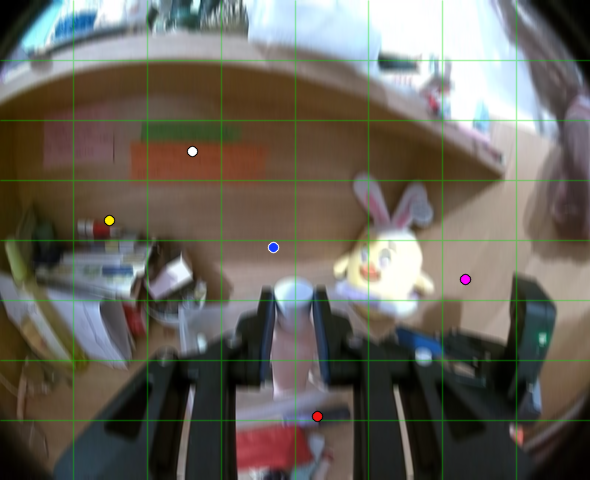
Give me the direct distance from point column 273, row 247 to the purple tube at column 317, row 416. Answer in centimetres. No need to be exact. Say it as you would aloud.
Thirty centimetres.
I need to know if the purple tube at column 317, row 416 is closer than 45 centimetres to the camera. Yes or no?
Yes.
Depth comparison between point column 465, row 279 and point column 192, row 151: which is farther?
Point column 465, row 279.
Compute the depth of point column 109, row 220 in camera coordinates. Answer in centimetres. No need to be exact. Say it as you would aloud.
Twenty-seven centimetres.
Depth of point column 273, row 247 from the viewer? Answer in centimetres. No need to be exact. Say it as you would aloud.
Forty-two centimetres.
